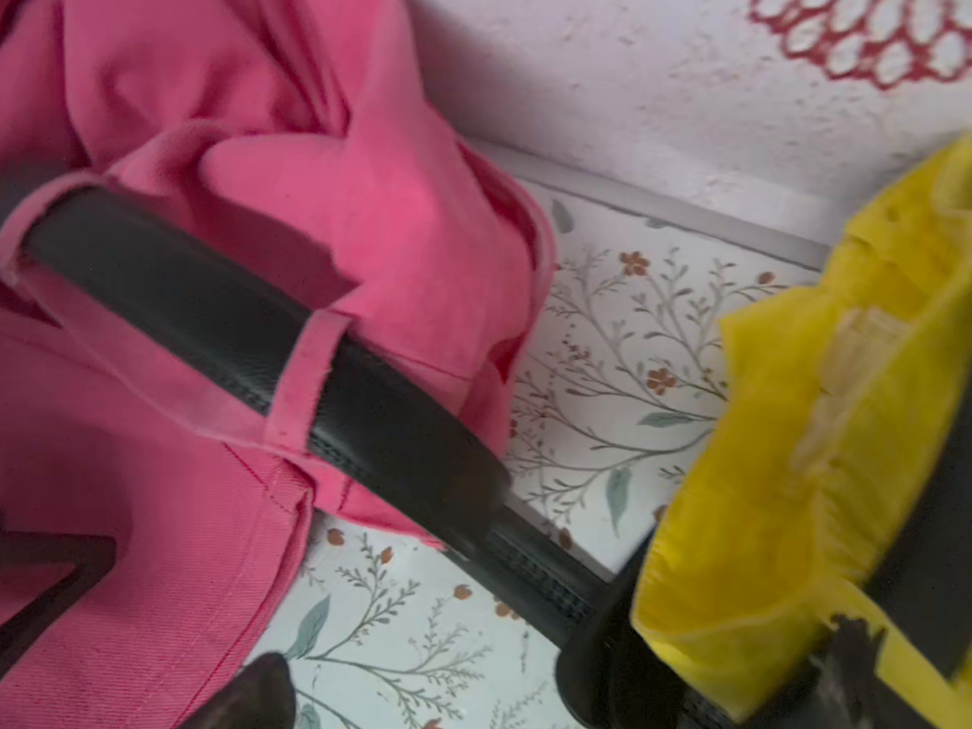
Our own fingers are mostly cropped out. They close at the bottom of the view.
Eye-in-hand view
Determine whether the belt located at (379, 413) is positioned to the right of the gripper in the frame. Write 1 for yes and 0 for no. 0
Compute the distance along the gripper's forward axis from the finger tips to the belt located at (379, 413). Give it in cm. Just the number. 8.6
